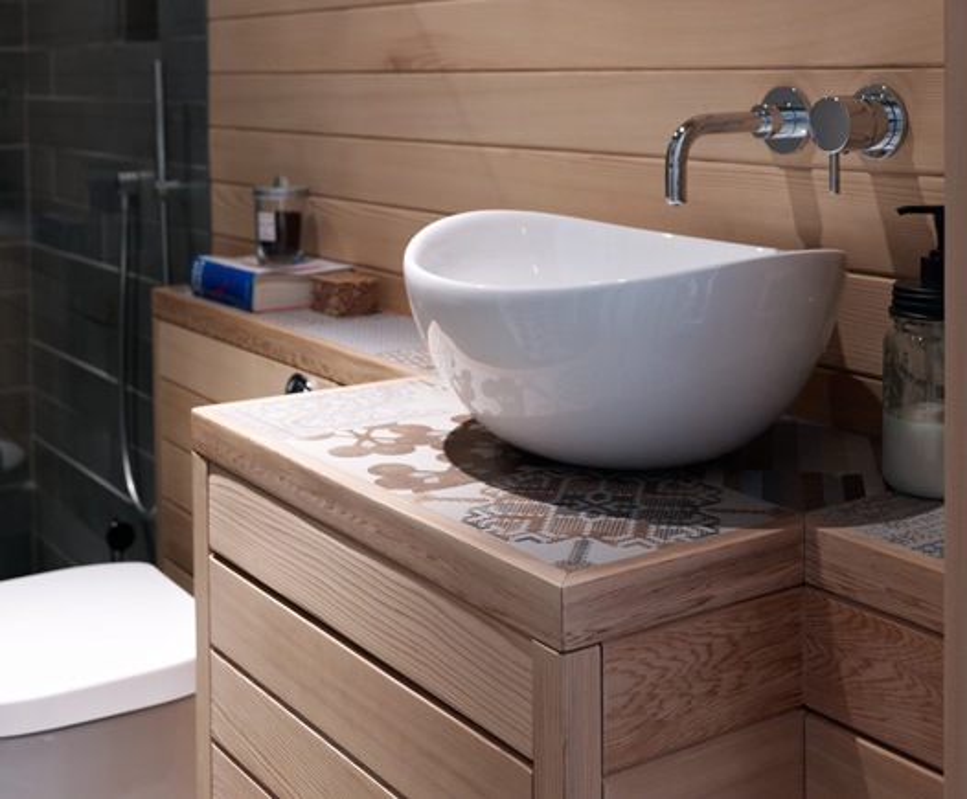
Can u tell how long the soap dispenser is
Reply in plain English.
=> Lengthwise, the soap dispenser comes in at around 0.6 ft.
